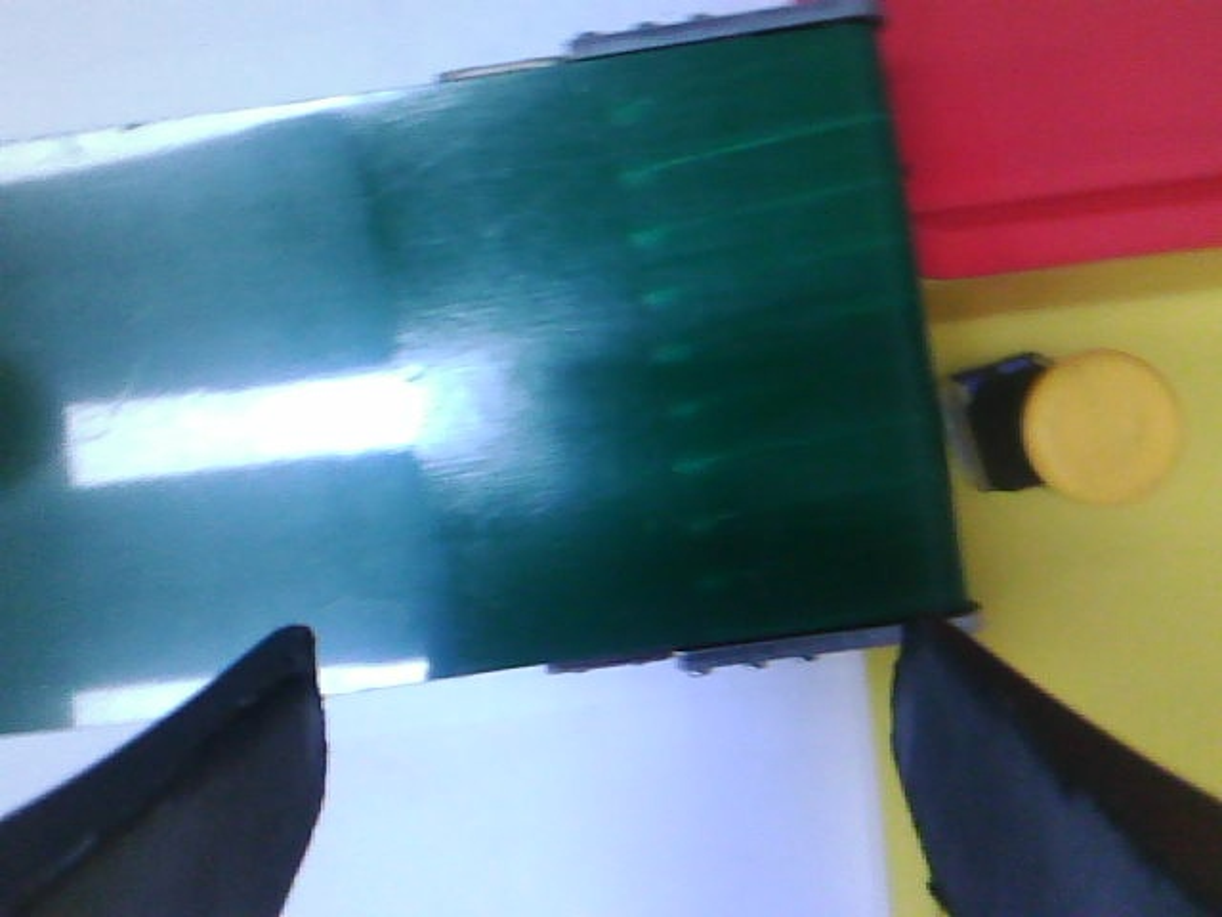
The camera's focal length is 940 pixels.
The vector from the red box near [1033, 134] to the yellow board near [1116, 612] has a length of 0.157 metres.
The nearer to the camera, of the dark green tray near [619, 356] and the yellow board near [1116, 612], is the dark green tray.
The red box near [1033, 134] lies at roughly 0.304 metres from the camera.
